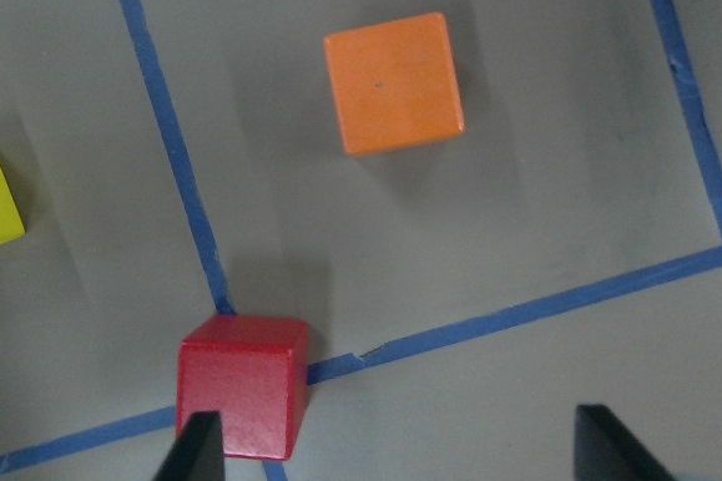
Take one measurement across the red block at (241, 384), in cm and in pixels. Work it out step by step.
True size ≈ 6.2 cm
Edges: (239, 457), (244, 317)
Size in pixels = √((244 - 239)² + (457 - 317)²) = 140 px
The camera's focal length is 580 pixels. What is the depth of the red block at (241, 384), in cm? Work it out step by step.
Distance from the camera = focal length × true size / size in pixels = 580 × 6.2 / 140 = 25.7 cm
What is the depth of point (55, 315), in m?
0.293
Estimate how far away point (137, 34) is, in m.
0.278
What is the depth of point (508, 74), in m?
0.272
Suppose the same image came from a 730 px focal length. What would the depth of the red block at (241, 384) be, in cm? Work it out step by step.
Distance from the camera = focal length × true size / size in pixels = 730 × 6.2 / 140 = 32.3 cm
